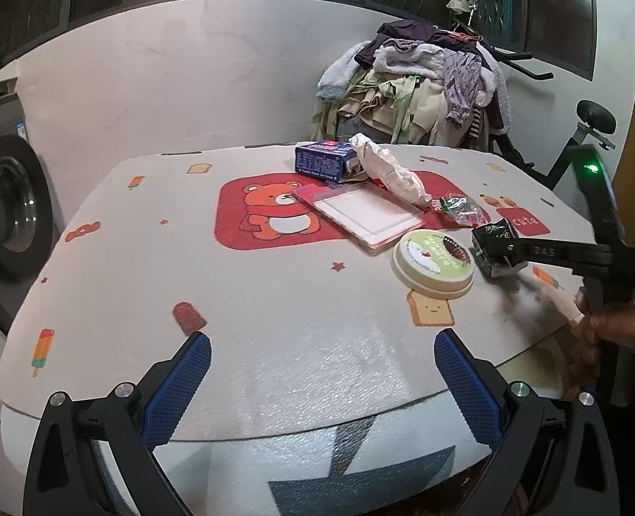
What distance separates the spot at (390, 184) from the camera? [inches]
12.6 inches, roughly.
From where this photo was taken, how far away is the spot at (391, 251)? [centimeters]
It's about 27.9 centimeters away.
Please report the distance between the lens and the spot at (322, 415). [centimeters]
Close to 15.4 centimeters.
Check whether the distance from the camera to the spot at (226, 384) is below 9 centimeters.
nope
